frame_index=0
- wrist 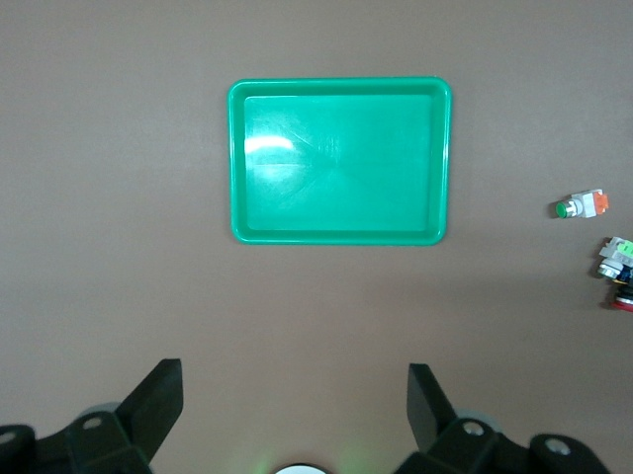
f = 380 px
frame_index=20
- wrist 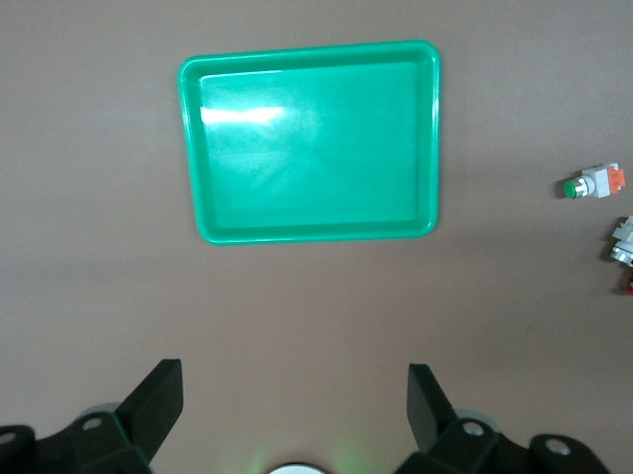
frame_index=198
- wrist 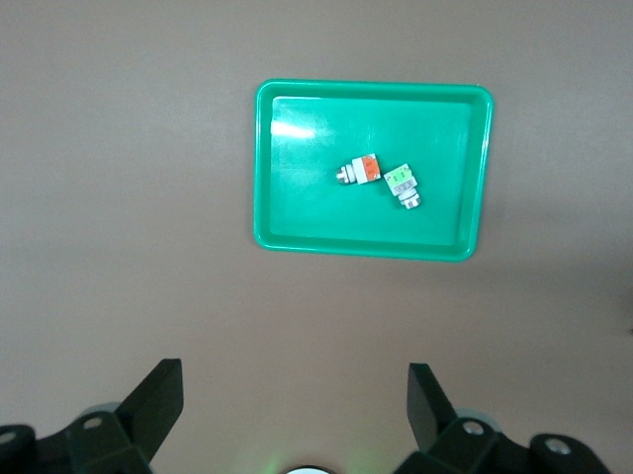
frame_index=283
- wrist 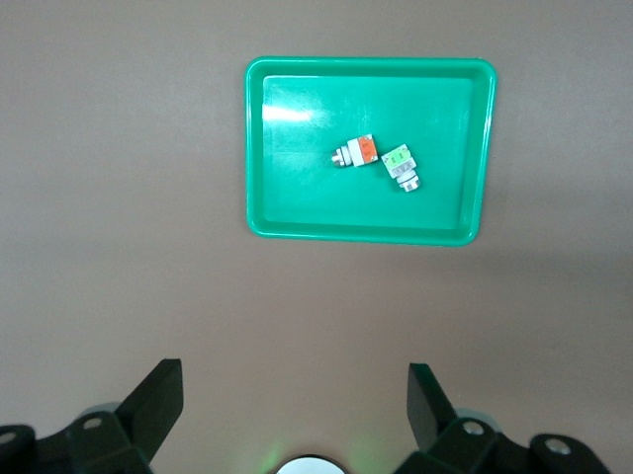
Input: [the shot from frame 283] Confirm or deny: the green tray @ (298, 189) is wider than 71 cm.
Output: No
